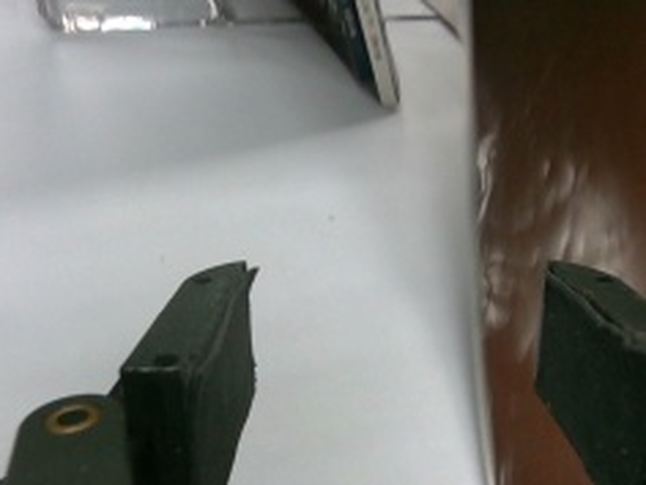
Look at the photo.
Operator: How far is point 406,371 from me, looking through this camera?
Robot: The distance from the camera to point 406,371 comes out to 19.9 cm.
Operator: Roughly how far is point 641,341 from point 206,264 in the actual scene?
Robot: From point 641,341 to point 206,264 it is 15.7 cm.
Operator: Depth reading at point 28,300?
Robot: In camera coordinates, point 28,300 has a depth of 18.7 cm.
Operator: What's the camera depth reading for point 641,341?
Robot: Point 641,341 has a depth from the camera of 7.4 cm.
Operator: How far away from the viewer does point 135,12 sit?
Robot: The depth at point 135,12 is 28.3 cm.
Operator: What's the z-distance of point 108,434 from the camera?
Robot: The camera sees point 108,434 at a depth of 6.5 cm.
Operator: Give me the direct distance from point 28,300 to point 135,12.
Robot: The distance from point 28,300 to point 135,12 is 15.7 cm.
